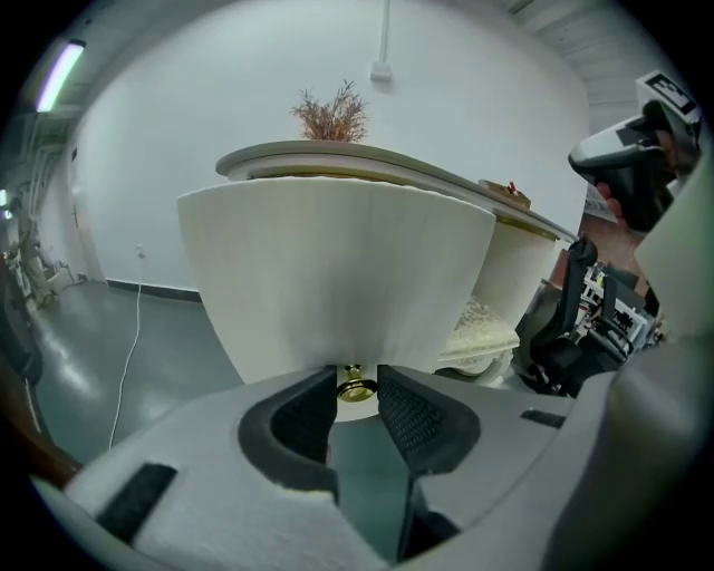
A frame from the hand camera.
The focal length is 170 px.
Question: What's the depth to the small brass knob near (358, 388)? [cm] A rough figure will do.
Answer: Looks like 9 cm.

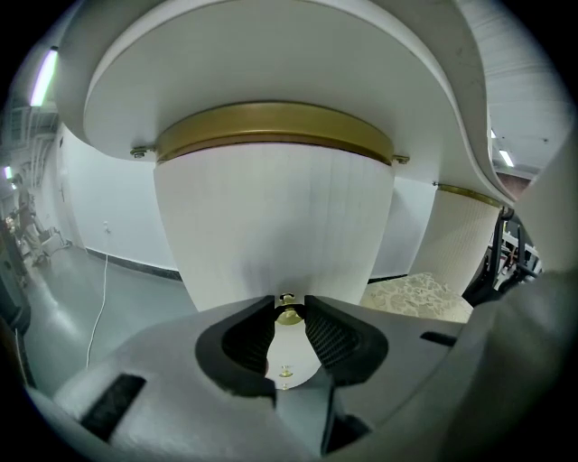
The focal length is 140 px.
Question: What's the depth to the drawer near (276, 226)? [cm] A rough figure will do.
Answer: Looks like 8 cm.

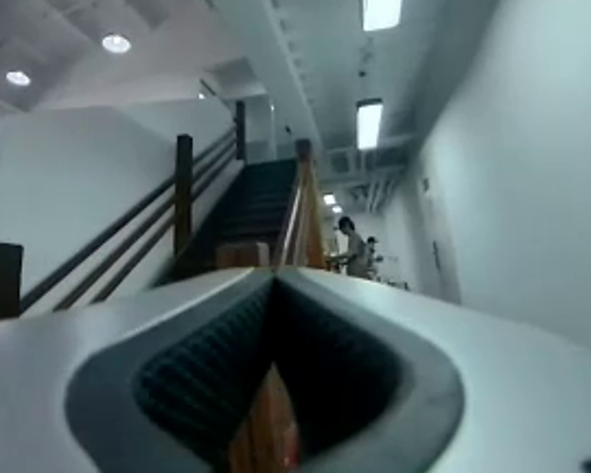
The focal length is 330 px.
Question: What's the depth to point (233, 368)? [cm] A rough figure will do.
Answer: Looks like 10 cm.

